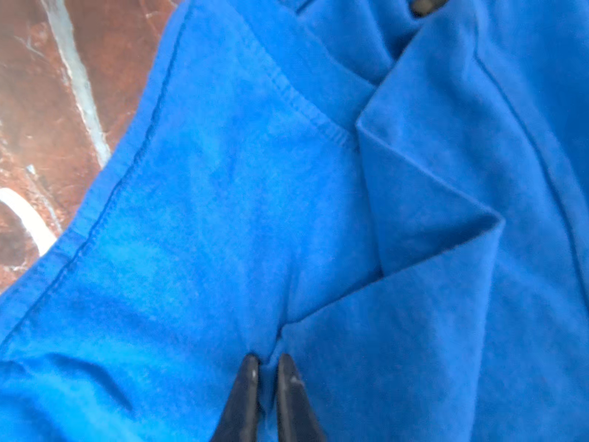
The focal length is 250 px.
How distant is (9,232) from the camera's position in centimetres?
8.1

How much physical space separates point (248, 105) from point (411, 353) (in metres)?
0.094

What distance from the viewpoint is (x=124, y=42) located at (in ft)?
0.283

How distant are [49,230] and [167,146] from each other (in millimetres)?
55

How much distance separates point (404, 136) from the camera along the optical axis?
0.093 meters

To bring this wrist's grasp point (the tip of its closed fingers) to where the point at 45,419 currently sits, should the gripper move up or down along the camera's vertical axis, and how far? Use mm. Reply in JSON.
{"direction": "down", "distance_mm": 19}

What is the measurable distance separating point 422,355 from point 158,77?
0.397 feet

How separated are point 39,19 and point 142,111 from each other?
0.053m

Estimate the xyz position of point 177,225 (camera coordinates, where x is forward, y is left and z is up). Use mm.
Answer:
(86, 43, -2)

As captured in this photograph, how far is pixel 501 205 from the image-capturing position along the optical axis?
98 millimetres

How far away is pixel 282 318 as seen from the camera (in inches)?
3.65

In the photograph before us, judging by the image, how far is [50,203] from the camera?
8.3cm

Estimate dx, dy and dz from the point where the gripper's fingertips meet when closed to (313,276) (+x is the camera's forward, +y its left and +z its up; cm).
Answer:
(0.1, -1.9, 3.1)

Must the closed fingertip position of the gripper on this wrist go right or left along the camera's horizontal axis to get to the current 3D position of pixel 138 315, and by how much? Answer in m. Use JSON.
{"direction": "left", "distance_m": 0.044}

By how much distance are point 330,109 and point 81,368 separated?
0.412 feet

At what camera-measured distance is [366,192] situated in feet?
0.314

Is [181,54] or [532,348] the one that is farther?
[532,348]

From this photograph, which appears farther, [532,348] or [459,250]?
[532,348]

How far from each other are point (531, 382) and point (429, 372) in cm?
5.3

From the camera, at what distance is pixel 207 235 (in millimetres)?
87

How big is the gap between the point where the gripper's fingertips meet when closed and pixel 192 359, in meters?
0.026

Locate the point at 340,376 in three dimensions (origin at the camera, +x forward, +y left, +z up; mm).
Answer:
(88, -15, -50)

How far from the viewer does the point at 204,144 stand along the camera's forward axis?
0.279 ft

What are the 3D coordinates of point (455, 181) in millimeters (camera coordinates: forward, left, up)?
(97, -57, 13)

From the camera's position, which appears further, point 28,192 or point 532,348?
point 532,348
